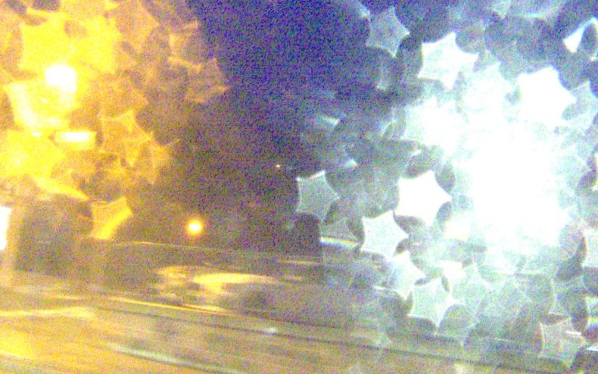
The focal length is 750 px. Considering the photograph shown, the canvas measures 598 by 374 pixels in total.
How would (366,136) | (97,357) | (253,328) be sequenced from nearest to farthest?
(253,328) < (97,357) < (366,136)

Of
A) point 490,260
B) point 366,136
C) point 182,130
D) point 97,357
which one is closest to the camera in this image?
point 97,357

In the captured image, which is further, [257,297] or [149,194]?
[149,194]

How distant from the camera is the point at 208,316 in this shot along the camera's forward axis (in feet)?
39.7

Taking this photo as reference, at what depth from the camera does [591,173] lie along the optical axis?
51214mm

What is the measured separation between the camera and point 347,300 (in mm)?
15026

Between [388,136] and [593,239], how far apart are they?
40.7 m

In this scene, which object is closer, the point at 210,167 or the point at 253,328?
the point at 253,328

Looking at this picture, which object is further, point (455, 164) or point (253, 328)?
point (455, 164)

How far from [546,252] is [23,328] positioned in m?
43.2

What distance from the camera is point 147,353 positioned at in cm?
1259

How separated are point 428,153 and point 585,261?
1668 inches

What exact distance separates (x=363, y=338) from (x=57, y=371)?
419cm

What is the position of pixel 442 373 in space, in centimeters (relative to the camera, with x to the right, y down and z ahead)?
(196, 243, 987)

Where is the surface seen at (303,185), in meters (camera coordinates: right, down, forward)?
(0.34, -0.03, 49.59)

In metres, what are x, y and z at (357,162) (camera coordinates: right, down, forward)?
(1.02, -0.39, 13.02)

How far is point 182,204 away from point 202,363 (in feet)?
37.9

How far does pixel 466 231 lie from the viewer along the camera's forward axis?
5370 cm

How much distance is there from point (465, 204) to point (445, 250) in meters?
3.49

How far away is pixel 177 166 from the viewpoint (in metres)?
22.6

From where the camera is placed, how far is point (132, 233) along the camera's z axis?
14.2 m

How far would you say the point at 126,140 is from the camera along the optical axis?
22.9 meters

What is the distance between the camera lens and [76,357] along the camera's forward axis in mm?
11443
